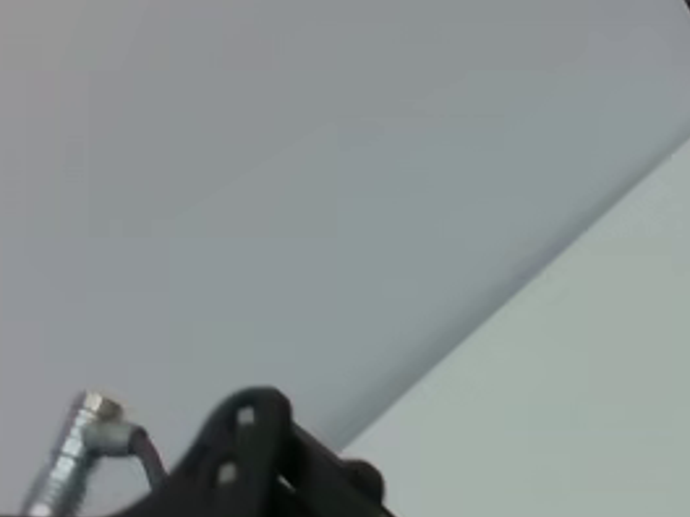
Q1. Give an estimate of the distance between the surface at <168, 353> and the surface at <158, 71>. In m, please. A rough figure will do.
A1. About 0.12 m

Q2. Now find how far the surface at <573, 79> is from the surface at <131, 56>. In m, please. A rough figure will do.
A2. About 0.21 m

Q3. Based on this photo, what's the distance between the surface at <150, 108> and the surface at <192, 165>? In m, please. A rough figure will do.
A3. About 0.03 m

Q4. what is distance of the surface at <573, 79> to the camera
In m, please. A rough figure will do.
A4. About 0.75 m

Q5. Could you estimate how far the surface at <131, 56> is from the camera? In m, please. A rough figure will do.
A5. About 0.67 m

Q6. Distance of the surface at <158, 71> from camera < 0.91 m?
A6. Yes

Q7. From this vantage point, how far off is the surface at <150, 108>? In m, please. A rough figure will do.
A7. About 0.68 m

